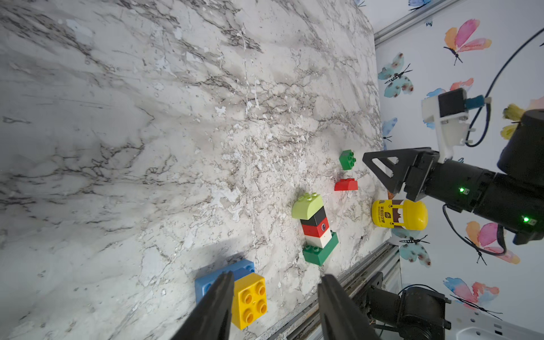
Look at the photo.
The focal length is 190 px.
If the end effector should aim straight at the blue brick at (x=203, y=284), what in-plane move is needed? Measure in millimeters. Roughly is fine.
71 left / 89 down

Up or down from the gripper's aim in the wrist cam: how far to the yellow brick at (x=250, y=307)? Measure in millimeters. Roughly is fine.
94 down

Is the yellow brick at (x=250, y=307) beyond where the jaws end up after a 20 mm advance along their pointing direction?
Yes.

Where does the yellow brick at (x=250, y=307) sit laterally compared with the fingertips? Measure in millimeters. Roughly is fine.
22 left

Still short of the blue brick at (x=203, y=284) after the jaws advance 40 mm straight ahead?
Yes.

